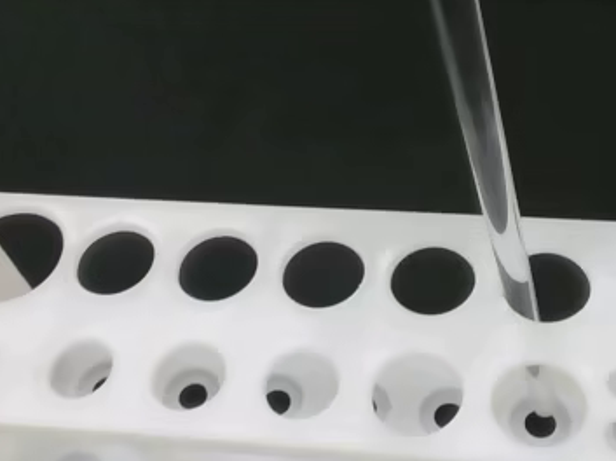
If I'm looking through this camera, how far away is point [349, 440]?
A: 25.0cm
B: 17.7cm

A

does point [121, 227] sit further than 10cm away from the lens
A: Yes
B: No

A

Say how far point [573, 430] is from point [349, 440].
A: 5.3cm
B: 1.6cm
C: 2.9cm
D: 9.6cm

A

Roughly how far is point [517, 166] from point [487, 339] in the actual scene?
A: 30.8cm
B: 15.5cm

B

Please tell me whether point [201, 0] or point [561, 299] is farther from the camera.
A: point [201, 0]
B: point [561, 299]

A

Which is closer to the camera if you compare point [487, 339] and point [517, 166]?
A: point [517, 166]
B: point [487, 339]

B

